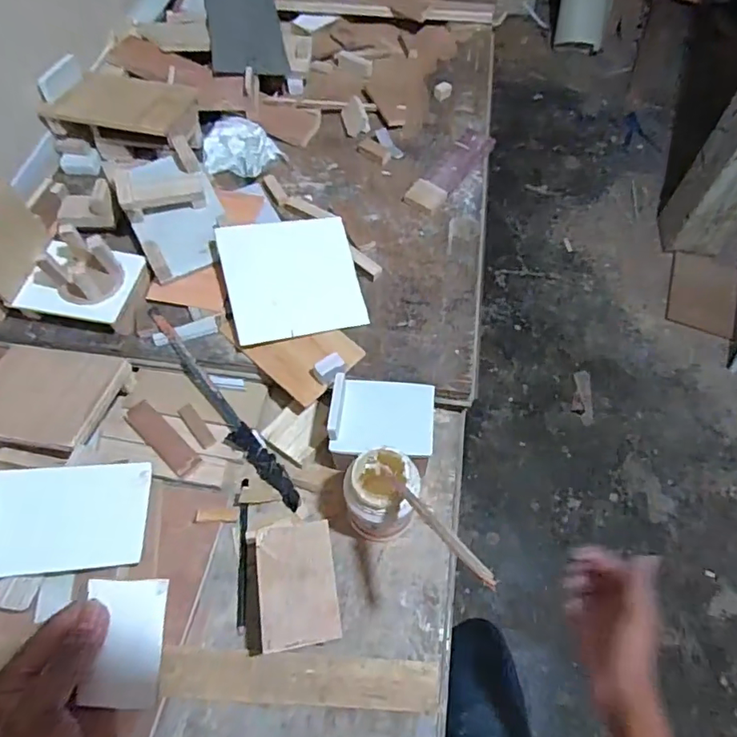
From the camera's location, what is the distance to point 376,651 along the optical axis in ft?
1.803

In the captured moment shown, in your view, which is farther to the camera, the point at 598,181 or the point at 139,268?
the point at 598,181

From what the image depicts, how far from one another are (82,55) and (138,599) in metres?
0.853

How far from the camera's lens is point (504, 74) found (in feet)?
7.864

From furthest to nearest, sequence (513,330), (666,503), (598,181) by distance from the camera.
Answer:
(598,181) → (513,330) → (666,503)

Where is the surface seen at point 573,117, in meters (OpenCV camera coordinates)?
(0.925, -1.119, 2.278)

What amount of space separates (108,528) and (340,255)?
0.420 meters

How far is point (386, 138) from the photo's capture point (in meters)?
0.860

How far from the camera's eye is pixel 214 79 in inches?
33.50

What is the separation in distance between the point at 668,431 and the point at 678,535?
12.22 inches

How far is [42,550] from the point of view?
0.544 meters

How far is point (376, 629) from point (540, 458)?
1053 millimetres

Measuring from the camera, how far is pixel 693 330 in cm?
169.2

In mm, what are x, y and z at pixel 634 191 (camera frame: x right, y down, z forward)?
(1092, -722, 2049)

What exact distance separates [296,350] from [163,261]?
7.99 inches

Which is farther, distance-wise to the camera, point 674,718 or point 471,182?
point 674,718

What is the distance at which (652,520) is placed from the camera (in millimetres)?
1406

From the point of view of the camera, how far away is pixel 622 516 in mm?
1415

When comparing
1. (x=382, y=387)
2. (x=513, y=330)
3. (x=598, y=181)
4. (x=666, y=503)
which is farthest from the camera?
(x=598, y=181)

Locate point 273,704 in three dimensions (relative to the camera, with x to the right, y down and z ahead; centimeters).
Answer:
(-9.3, 33.9, 52.2)

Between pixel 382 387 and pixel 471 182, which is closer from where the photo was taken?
pixel 382 387

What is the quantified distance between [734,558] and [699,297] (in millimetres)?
905

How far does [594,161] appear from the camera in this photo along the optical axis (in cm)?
214.2
